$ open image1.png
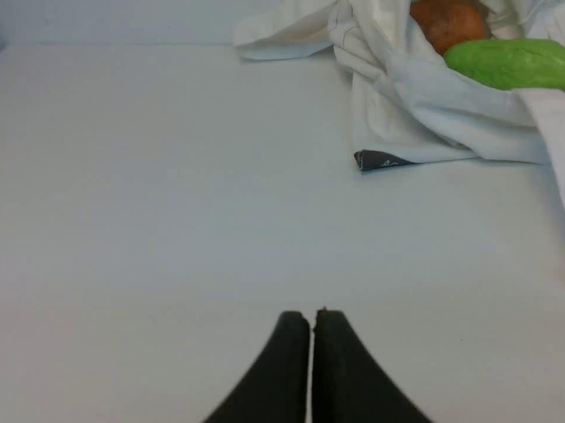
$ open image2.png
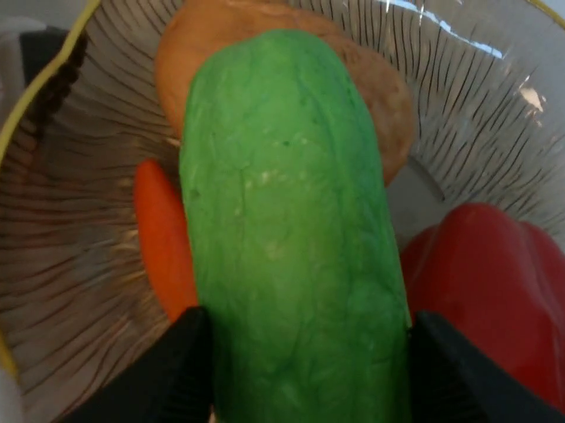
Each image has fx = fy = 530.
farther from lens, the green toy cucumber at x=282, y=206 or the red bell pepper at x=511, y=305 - The red bell pepper.
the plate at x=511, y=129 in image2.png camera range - 9 inches.
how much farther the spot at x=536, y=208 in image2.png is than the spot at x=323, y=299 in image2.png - 5 inches.
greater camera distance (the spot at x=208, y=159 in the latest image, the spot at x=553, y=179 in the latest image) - The spot at x=553, y=179 in the latest image.
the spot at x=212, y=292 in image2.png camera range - 4 inches.
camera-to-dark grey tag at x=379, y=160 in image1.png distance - 15 inches.
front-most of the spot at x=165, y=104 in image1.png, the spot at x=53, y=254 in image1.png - The spot at x=53, y=254 in image1.png.
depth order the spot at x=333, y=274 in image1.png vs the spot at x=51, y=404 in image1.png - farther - The spot at x=333, y=274 in image1.png.
